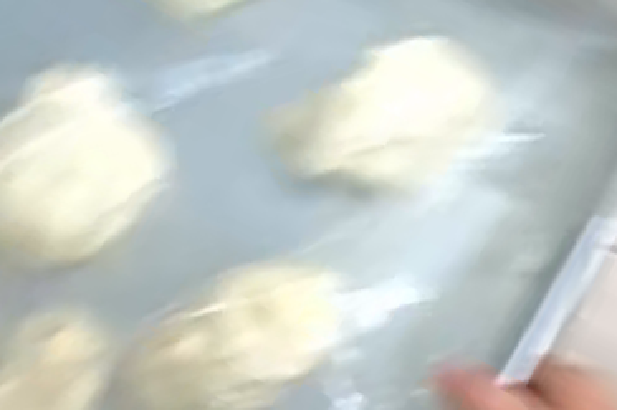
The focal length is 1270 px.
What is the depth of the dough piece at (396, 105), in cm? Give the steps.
Opposite edges: (295, 175), (475, 57)
Physical size ≈ 9.3 cm
Size in the image = √((475 - 295)² + (175 - 57)²) = 215 px
Distance from the camera = focal length × physical size / size in the image = 1270 × 9.3 / 215 = 54.9 cm
